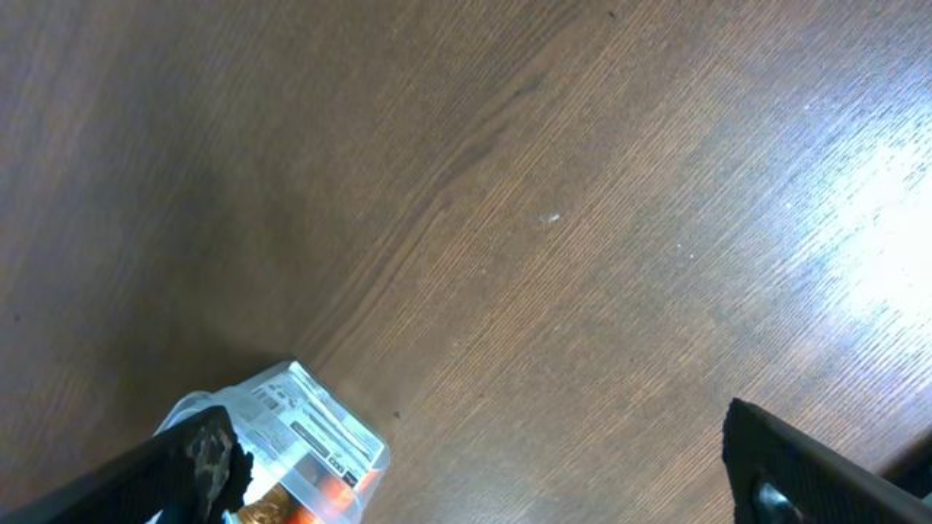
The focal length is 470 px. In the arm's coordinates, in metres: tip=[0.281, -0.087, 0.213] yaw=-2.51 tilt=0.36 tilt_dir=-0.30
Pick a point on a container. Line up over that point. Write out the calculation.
Container: pixel (318, 451)
Where the gripper would land: (537, 266)
Offset right in the image ≈ -0.130 m
Offset up in the image ≈ -0.115 m
Image right, in the arm's axes = (cos(yaw), sin(yaw)) = (cos(-2.51), sin(-2.51)) = (-0.807, -0.590)
Image up, in the arm's axes = (-sin(yaw), cos(yaw)) = (0.590, -0.807)
Move = offset right × image right + offset up × image up = -0.130 × (-0.807, -0.590) + (-0.115) × (0.590, -0.807) = (0.037, 0.170) m
New position = tip + move = (0.281, -0.087) + (0.037, 0.170) = (0.318, 0.083) m
Length of the move = √(0.037² + 0.170²) = 0.174 m
Lined up before the move (within 0.02 m)? 0.174 ≥ 0.02, so no
